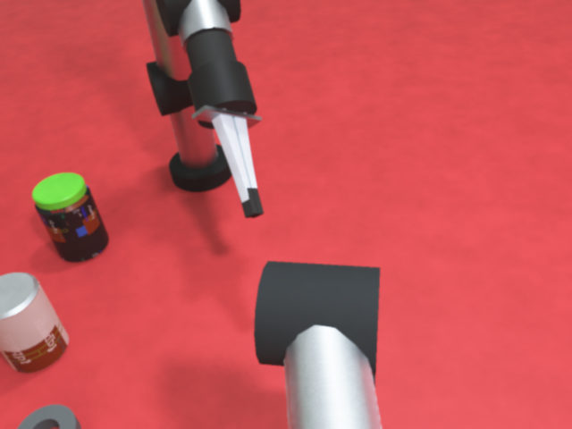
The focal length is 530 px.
Is the distance from the camera to the jar located at (71, 217) greater than the distance to the can located at (29, 324)?
Answer:
yes
Is the distance from the camera to the point at (0, 31) greater than the distance to the point at (210, 161)?
Answer:
yes
Is the distance from the camera to the point at (80, 163) greater than the distance to the point at (48, 337)?
Answer:
yes
